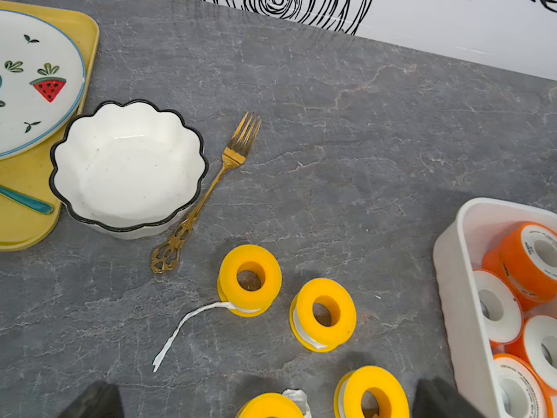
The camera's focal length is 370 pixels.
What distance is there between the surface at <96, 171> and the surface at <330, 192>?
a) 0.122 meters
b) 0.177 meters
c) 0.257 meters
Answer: c)
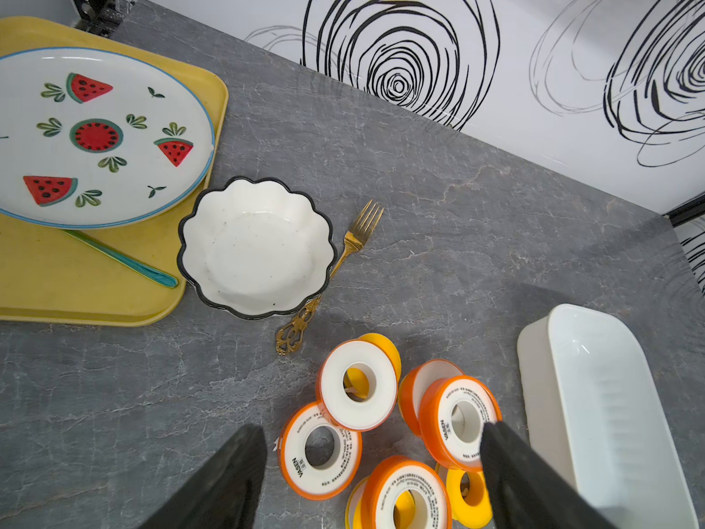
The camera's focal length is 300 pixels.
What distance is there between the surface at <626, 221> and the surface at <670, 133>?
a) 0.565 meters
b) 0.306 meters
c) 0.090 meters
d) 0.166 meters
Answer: d)
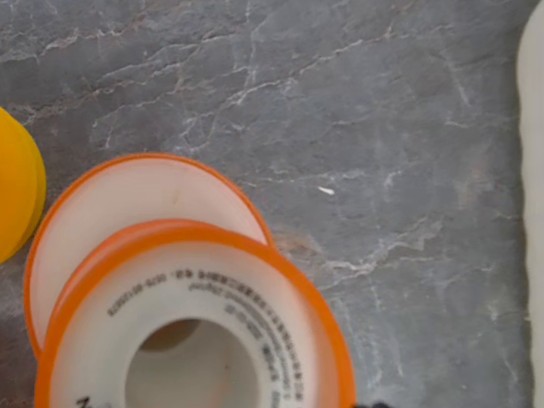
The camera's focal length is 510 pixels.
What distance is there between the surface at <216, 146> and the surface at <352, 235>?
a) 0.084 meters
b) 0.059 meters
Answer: b)
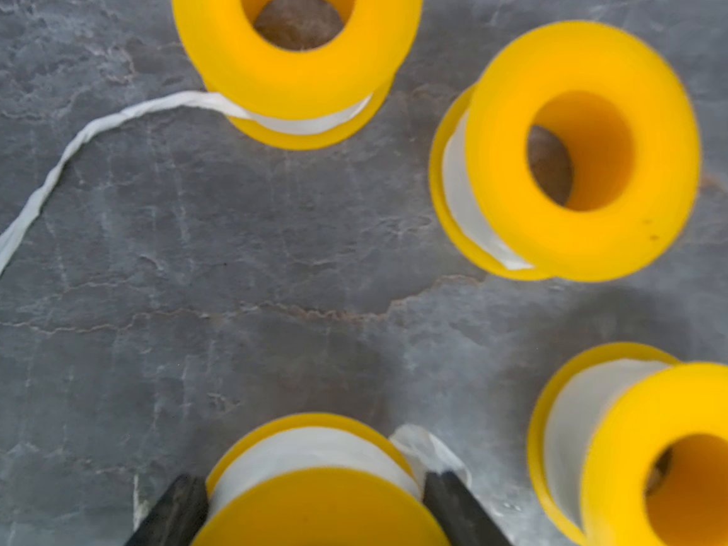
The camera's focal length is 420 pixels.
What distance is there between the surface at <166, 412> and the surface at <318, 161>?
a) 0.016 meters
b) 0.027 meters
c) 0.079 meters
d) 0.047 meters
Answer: c)
